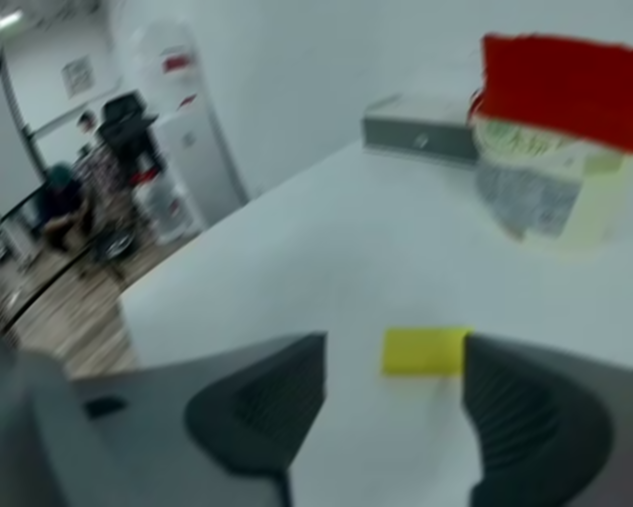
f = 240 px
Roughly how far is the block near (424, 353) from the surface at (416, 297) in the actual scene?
5.4 centimetres
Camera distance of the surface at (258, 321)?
21.4 centimetres
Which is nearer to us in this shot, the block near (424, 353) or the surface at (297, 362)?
the surface at (297, 362)
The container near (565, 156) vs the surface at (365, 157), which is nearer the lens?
the container near (565, 156)
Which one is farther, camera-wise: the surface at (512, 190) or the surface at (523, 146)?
the surface at (512, 190)
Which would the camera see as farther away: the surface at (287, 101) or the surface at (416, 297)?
the surface at (287, 101)
